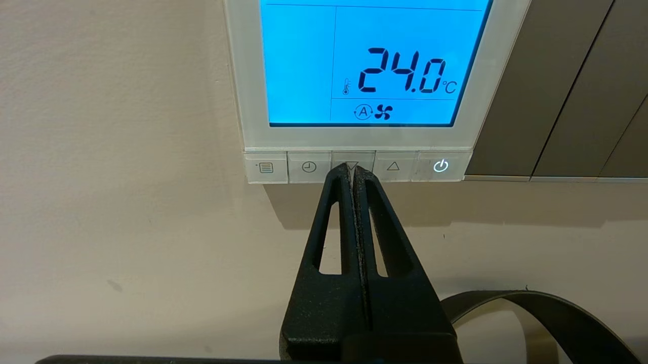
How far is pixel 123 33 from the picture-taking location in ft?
0.346

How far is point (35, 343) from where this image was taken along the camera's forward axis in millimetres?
226

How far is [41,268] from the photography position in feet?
0.581

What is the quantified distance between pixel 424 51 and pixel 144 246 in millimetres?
160

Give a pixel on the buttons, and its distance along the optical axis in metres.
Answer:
(309, 166), 0.121 metres

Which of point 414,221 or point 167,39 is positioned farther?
point 414,221

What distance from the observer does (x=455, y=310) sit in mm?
189

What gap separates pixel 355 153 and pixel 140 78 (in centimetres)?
8.0

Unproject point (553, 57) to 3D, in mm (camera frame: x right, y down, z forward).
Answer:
(73, -41, 104)

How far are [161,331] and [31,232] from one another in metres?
0.107

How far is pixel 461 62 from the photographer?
101 mm

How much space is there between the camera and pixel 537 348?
278mm

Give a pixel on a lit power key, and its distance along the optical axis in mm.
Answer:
[441, 166], 124 mm

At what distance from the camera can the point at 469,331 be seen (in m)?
0.250

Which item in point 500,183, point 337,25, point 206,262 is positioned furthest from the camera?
point 206,262

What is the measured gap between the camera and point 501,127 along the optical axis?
0.387 ft

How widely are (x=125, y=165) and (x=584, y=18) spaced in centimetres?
17.2

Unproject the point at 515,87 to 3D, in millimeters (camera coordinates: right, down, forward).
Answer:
(64, -33, 110)

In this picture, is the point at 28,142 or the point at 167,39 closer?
the point at 167,39
